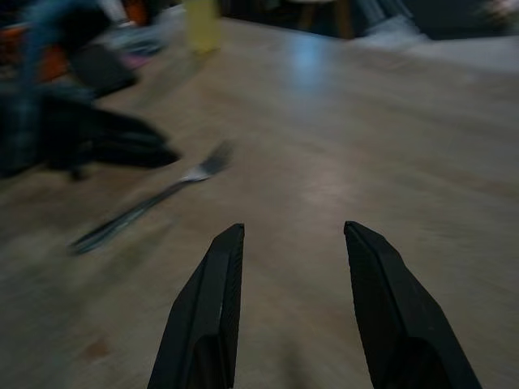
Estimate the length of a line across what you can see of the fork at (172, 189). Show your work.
Physical size ≈ 16.3 cm
Endpoints: (76, 254), (231, 150)
Size in the image = √((231 - 76)² + (254 - 150)²) = 187 px
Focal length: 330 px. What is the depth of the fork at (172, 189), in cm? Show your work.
Distance = focal length · physical size / size in the image = 330 · 16.3 / 187 = 28.8 cm
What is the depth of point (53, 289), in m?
0.24
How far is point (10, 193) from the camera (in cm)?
30.5
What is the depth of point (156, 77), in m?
0.46
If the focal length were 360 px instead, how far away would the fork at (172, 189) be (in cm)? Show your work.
Distance = focal length · physical size / size in the image = 360 · 16.3 / 187 = 31.4 cm
